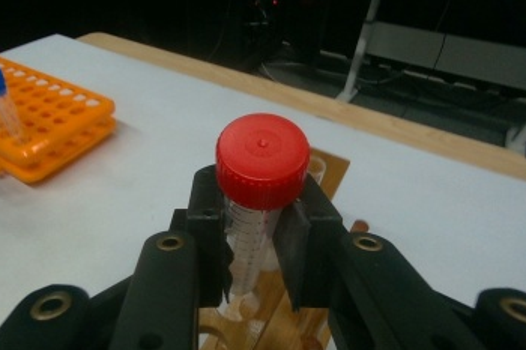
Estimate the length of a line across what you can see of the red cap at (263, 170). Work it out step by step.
Actual size ≈ 2.2 cm
Endpoints: (263, 114), (263, 209)
Size in pixels = 209 - 114 = 95 px
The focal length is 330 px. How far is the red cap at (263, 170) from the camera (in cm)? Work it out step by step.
Distance = focal length × actual size / size in pixels = 330 × 2.2 / 95 = 7.6 cm
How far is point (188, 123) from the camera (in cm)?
42.1
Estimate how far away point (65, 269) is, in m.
0.26
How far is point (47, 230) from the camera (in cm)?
29.1
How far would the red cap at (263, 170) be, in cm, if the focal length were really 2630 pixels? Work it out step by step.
Distance = focal length × actual size / size in pixels = 2630 × 2.2 / 95 = 60.9 cm
